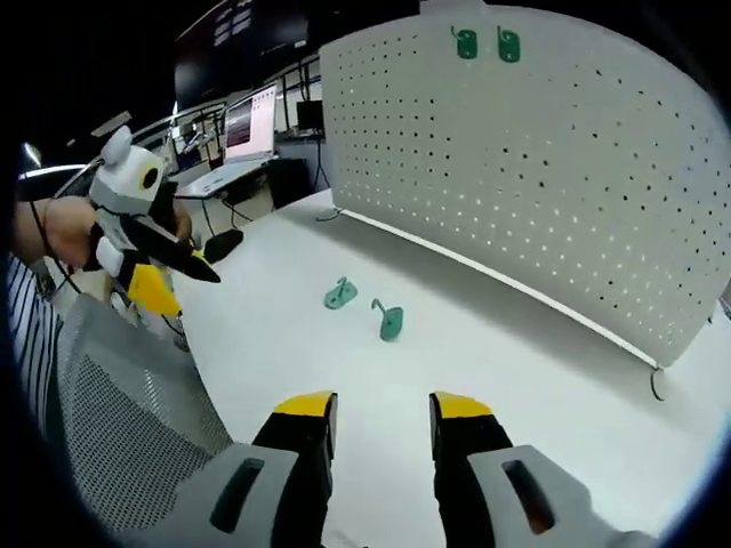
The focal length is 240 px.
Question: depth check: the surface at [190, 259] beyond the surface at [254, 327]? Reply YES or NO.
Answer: NO.

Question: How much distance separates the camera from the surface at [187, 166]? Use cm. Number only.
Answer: 272.0

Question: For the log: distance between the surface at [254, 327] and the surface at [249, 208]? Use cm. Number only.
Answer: 295.9

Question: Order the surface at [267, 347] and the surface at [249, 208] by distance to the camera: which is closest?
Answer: surface at [267, 347]

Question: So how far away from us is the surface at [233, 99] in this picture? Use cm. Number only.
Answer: 284.5

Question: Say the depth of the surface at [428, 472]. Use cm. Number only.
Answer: 14.6

